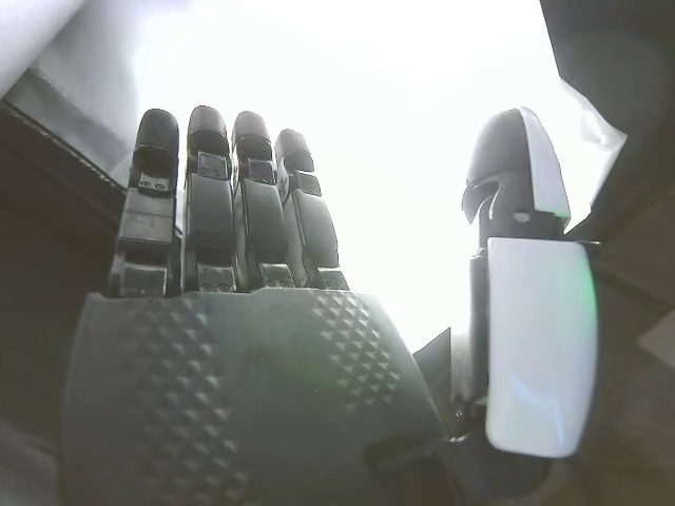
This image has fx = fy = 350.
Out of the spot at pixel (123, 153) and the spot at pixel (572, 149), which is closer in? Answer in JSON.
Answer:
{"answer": "spot at pixel (123, 153)"}
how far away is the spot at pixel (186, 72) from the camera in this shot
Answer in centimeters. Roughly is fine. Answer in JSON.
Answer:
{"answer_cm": 43}
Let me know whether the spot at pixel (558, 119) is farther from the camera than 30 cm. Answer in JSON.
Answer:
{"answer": true}
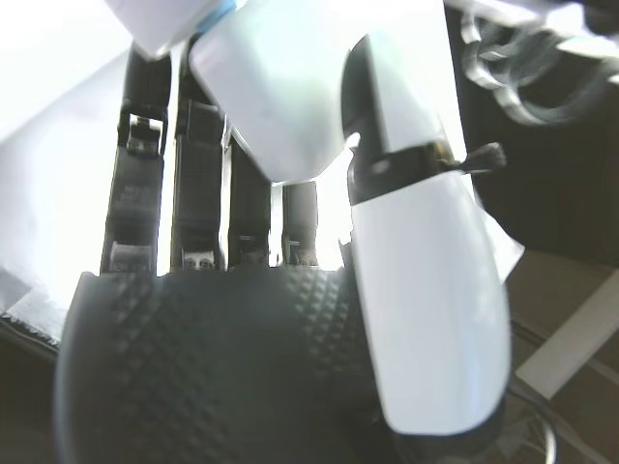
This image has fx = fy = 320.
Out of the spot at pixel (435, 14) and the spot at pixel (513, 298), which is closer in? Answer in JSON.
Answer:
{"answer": "spot at pixel (435, 14)"}
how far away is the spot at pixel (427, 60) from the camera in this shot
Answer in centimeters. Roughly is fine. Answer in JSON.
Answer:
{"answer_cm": 51}
